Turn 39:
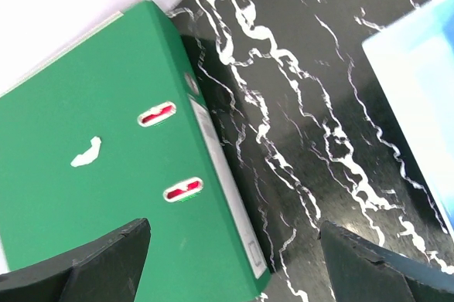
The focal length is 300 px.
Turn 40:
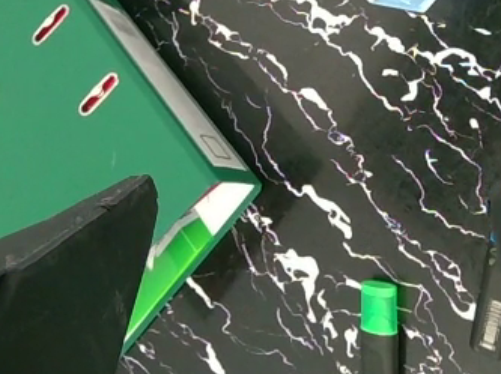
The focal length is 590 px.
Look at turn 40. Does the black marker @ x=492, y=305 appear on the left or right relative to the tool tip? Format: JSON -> {"estimate": "right"}
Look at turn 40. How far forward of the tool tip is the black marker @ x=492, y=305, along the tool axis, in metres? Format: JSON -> {"estimate_m": 0.062}
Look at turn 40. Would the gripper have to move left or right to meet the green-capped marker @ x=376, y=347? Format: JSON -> {"estimate": "right"}
